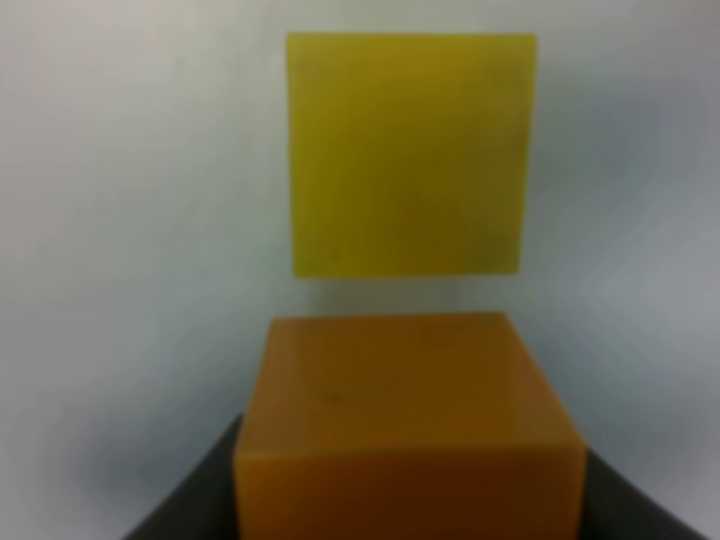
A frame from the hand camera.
Operator: Please tell me the depth of the point at (192, 77) as seen from the camera.
Robot: 14.5 cm
Operator: How much distance separates the camera from the point at (608, 64)?
Robot: 15.8 cm
Operator: From where this photo was taken, how far away is the point at (273, 140)?
Robot: 15.0 cm
Operator: Checking: how far is the point at (218, 23) from my camera right now?
Robot: 14.3 cm
Operator: Range to the point at (610, 99)?
Robot: 16.0 cm
